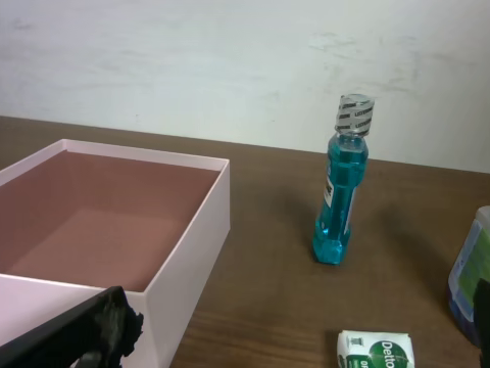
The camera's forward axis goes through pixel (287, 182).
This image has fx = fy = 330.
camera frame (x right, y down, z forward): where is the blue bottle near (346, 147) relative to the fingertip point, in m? (0.053, -0.066, 0.205)
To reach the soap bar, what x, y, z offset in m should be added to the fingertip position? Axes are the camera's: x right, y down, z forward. (0.058, 0.087, 0.146)
